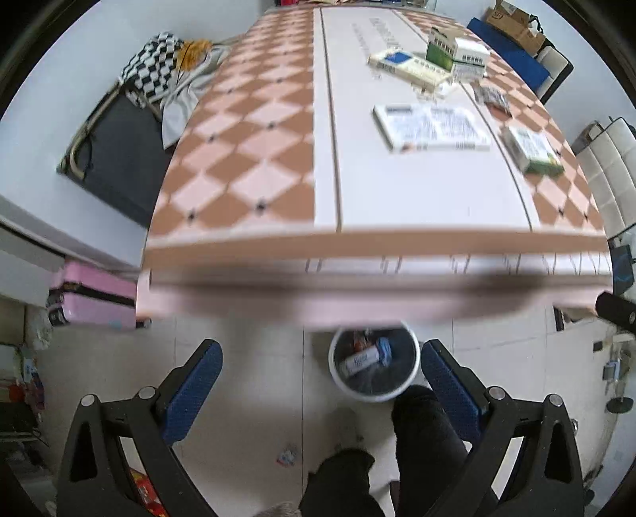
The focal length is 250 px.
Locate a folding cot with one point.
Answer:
(115, 159)

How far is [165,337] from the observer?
2.868 ft

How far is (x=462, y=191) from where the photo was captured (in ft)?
0.658

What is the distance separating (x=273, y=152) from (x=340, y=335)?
1.722ft

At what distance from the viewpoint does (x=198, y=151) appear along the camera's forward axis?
0.821 feet

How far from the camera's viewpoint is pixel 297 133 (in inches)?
9.42

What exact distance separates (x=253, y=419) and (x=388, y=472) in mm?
561

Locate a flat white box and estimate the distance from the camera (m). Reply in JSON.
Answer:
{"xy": [433, 127], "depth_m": 0.220}

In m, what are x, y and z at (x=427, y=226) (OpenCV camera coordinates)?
(0.094, -0.036, 0.194)

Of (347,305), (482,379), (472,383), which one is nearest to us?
(472,383)

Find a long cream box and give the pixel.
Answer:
(406, 66)

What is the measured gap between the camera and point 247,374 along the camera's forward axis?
0.812 meters

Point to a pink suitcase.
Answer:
(95, 298)

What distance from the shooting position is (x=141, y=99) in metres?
0.562

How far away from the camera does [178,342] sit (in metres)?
0.865

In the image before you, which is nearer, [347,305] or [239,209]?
[347,305]

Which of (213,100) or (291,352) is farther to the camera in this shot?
(291,352)

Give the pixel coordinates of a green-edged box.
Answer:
(533, 149)

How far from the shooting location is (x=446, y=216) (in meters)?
0.195

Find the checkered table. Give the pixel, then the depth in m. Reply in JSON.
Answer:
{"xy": [247, 159], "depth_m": 0.235}

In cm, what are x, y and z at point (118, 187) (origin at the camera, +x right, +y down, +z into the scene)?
(-73.4, -29.7, 63.4)

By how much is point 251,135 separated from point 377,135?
142mm

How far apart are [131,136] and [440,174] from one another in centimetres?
97.9
